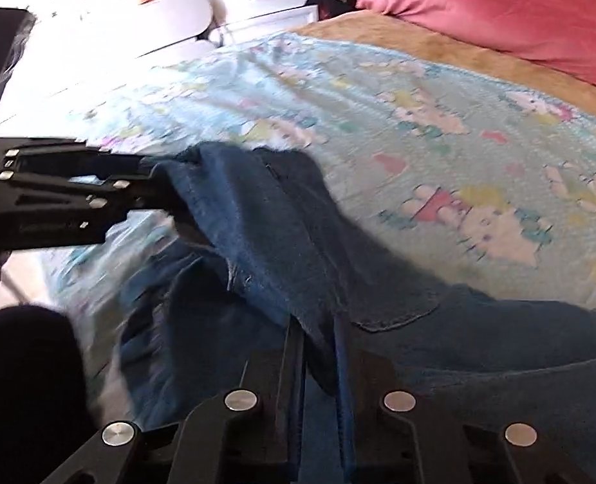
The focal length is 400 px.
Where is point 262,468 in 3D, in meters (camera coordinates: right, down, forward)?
(-0.007, 0.042, 0.064)

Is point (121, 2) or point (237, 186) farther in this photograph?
point (121, 2)

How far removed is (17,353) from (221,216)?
0.649ft

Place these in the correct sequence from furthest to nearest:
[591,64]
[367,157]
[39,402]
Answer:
[591,64]
[367,157]
[39,402]

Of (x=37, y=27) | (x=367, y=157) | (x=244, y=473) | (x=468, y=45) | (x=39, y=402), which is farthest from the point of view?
(x=37, y=27)

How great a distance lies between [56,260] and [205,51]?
1.274 m

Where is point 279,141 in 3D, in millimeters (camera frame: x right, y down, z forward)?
(-21, -108, 412)

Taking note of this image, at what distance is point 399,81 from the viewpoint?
0.499m

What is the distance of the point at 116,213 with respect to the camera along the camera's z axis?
0.553 feet

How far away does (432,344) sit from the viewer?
19.5cm

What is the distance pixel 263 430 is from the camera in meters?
0.072

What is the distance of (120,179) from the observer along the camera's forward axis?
0.187m

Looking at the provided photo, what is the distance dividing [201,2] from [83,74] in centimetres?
51.6

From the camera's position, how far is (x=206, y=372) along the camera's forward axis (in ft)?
0.650

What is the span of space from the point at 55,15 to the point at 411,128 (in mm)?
1514

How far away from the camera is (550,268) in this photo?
241 mm

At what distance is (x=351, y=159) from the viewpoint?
14.64 inches

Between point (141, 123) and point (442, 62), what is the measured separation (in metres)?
0.474

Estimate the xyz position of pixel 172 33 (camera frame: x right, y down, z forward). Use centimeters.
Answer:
(-47.1, -76.2, 125.7)

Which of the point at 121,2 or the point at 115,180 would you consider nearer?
the point at 115,180

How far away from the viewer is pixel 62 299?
28.6 centimetres

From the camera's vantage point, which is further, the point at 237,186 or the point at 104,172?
the point at 104,172

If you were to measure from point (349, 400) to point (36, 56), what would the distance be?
1574 mm
